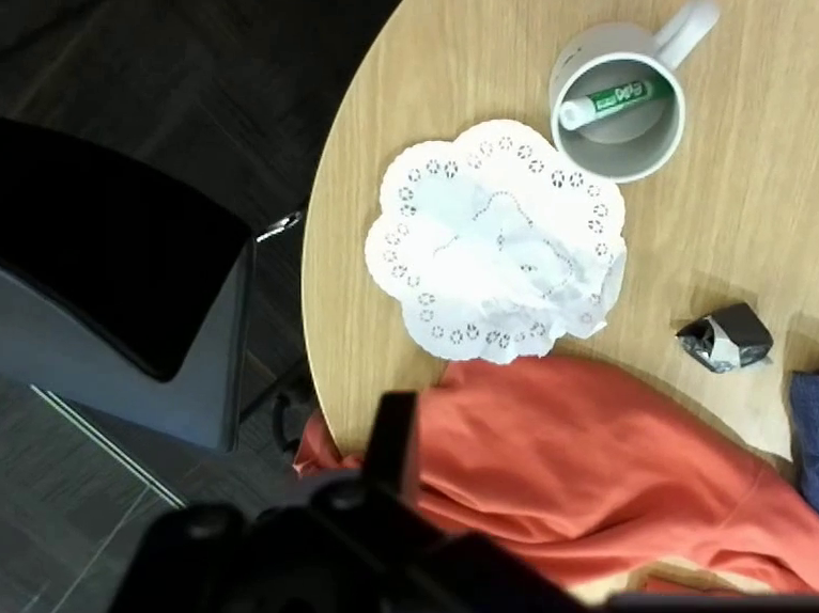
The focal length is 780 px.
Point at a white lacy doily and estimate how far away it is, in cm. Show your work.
Pixel: (495, 247)
Opposite edges: (366, 241), (623, 241)
Size in pixels = 623 - 366 = 257 px
True size ≈ 22.2 cm
Distance = focal length × true size / size in pixels = 780 × 22.2 / 257 = 67.4 cm
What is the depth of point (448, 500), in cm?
74.8
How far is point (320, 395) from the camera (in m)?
0.78
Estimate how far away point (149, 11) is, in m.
1.38
